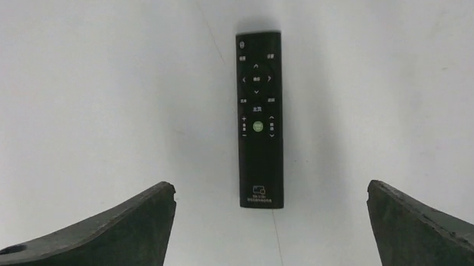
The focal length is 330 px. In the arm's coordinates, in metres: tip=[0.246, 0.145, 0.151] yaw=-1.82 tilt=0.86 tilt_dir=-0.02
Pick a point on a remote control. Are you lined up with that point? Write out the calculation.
Remote control: at (259, 120)
Where the gripper would land if lowered straight down: (313, 162)
Gap right in the image ≈ -0.044 m
Gap up in the image ≈ 0.036 m
Image right, in the arm's axes = (cos(yaw), sin(yaw)) = (cos(-1.82), sin(-1.82)) = (-0.247, -0.969)
Image up, in the arm's axes = (-sin(yaw), cos(yaw)) = (0.969, -0.247)
Move = gap right * image right + gap up * image up = -0.044 * (-0.247, -0.969) + 0.036 * (0.969, -0.247) = (0.046, 0.034) m
Goal = tip + move = (0.246, 0.145) + (0.046, 0.034) = (0.292, 0.179) m
Distance to move = sqrt(0.046^2 + 0.034^2) = 0.057 m
Lined up (within 0.02 m)? 0.057 >= 0.02, so no
